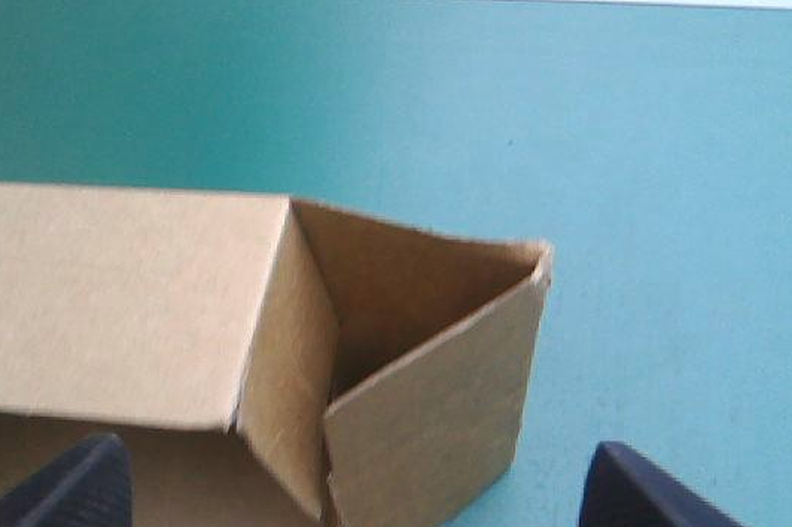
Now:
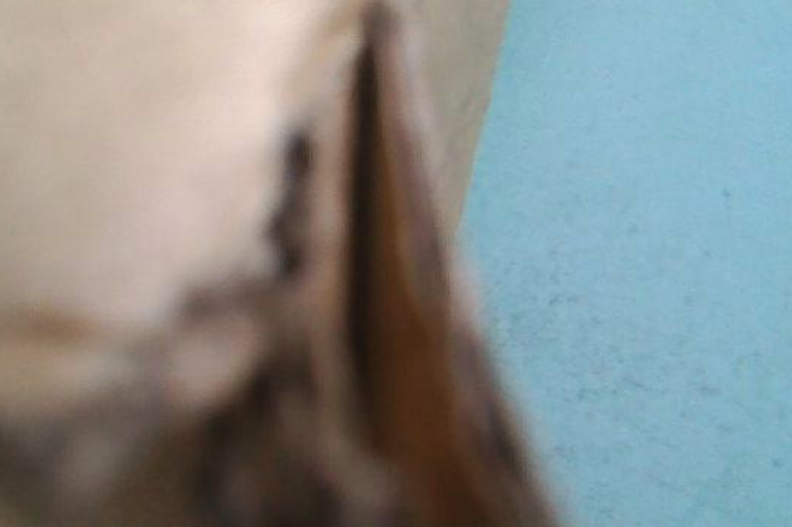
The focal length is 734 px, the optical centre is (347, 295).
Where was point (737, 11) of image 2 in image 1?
[413, 145]
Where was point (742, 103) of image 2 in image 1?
[423, 192]
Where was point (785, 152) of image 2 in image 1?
[447, 210]
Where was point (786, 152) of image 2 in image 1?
[448, 210]
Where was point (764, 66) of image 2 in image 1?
[430, 170]
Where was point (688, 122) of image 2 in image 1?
[400, 208]
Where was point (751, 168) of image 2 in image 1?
[433, 223]
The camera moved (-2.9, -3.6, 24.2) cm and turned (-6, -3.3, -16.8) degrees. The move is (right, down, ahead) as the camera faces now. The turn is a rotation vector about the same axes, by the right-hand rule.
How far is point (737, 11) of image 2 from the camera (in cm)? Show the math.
In image 1: (413, 145)
Lens distortion: small
Corrected for the turn = (413, 145) rotated by (6, 3.3, 16.8) degrees = (511, 95)
Parallax in x = 511 - 737 = -226 px
Pixels from centre = 511 - 347 = 164 px
Depth = (focal length * move right - pixels from centre * move ahead) / parallax = (734 * (-2.9) - 164 * 24.2) / (-226) = (-2128.6 - 3968.8) / (-226) = -6097.4 / (-226) = 27.0 cm
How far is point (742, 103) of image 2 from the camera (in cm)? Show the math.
In image 1: (423, 192)
Lens distortion: small
Corrected for the turn = (423, 192) rotated by (6, 3.3, 16.8) degrees = (506, 146)
Parallax in x = 506 - 742 = -236 px
Pixels from centre = 506 - 347 = 159 px
Depth = (focal length * move right - pixels from centre * move ahead) / parallax = (734 * (-2.9) - 159 * 24.2) / (-236) = (-2128.6 - 3847.8) / (-236) = -5976.4 / (-236) = 25.3 cm
